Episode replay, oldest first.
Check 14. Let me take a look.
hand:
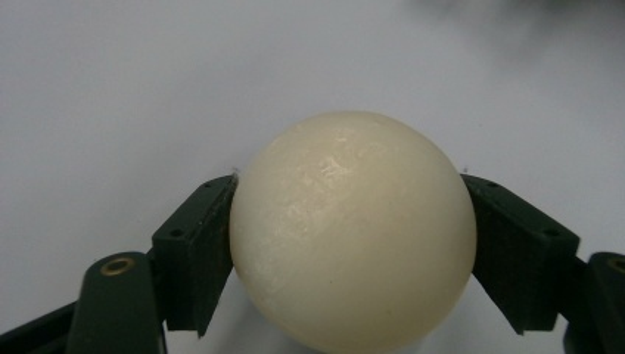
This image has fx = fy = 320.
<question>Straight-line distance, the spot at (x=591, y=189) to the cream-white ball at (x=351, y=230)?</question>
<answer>136 millimeters</answer>
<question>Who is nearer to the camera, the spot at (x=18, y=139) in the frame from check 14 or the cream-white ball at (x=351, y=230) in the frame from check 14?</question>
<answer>The cream-white ball at (x=351, y=230) in the frame from check 14</answer>
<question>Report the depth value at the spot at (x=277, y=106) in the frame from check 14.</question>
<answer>154 millimeters</answer>
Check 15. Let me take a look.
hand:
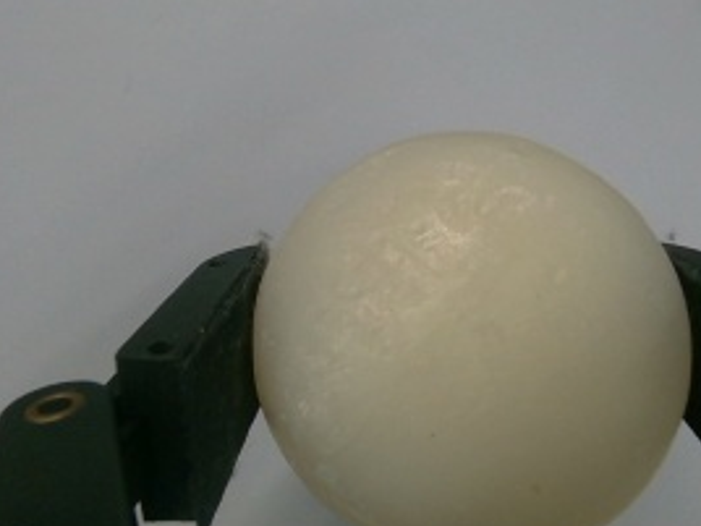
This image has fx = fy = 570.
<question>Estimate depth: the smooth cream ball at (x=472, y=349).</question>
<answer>71 millimeters</answer>
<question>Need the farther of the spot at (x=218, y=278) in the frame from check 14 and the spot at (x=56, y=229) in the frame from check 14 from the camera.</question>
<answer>The spot at (x=56, y=229) in the frame from check 14</answer>
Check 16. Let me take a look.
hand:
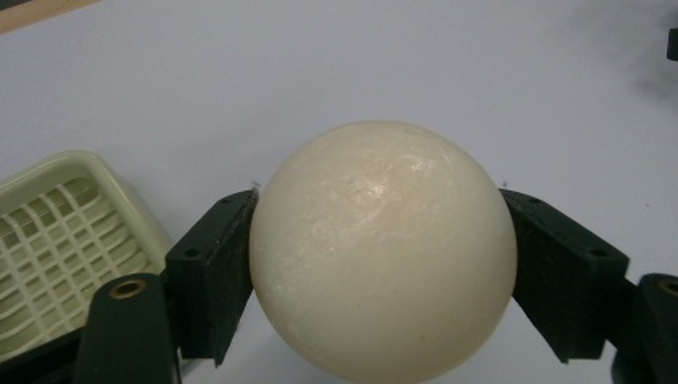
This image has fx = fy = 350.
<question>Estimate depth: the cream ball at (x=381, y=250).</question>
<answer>71 millimeters</answer>
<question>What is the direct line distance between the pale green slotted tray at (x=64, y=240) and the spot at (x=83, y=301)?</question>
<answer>35 millimeters</answer>
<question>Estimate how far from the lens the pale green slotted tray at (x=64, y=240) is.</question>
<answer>172 millimeters</answer>
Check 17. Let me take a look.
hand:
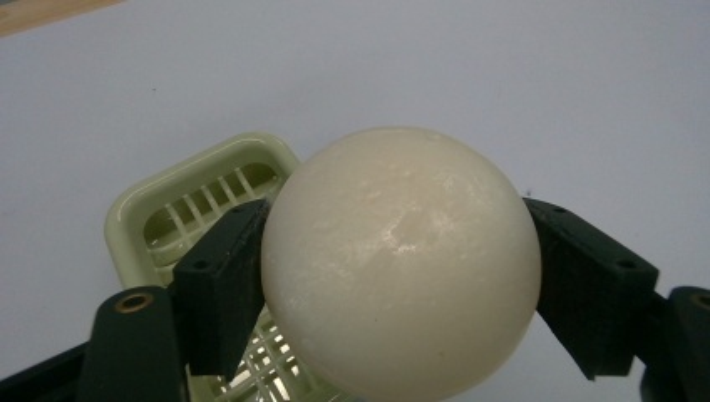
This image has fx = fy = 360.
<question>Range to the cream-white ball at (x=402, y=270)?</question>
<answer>70 millimeters</answer>
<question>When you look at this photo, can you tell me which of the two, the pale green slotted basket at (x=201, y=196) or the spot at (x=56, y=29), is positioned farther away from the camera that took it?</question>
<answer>The spot at (x=56, y=29)</answer>
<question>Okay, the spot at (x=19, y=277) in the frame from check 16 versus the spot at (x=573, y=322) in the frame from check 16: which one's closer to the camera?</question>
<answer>The spot at (x=573, y=322) in the frame from check 16</answer>
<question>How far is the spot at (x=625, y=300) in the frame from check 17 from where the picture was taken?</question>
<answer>66 millimeters</answer>
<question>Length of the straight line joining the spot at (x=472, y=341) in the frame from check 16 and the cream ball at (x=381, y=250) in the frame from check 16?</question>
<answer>29 millimeters</answer>
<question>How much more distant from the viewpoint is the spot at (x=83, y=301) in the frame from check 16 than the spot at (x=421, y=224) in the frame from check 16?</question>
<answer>87 millimeters</answer>
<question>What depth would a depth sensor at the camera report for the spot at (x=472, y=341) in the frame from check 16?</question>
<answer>74 millimeters</answer>
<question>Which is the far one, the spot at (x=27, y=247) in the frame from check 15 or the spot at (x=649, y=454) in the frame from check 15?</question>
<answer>The spot at (x=27, y=247) in the frame from check 15</answer>
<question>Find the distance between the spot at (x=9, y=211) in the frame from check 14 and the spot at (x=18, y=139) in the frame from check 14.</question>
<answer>35 millimeters</answer>
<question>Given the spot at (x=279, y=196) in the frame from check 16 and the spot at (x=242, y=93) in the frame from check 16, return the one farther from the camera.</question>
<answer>The spot at (x=242, y=93) in the frame from check 16</answer>
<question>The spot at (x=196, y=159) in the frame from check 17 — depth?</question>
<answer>164 millimeters</answer>
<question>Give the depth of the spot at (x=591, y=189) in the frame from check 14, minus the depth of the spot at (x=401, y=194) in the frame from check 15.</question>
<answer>62 millimeters</answer>
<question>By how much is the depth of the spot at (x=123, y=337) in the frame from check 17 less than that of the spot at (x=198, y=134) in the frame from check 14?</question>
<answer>91 millimeters</answer>
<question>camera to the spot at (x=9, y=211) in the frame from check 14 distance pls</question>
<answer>132 millimeters</answer>
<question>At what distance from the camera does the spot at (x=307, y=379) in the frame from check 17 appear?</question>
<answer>145 millimeters</answer>
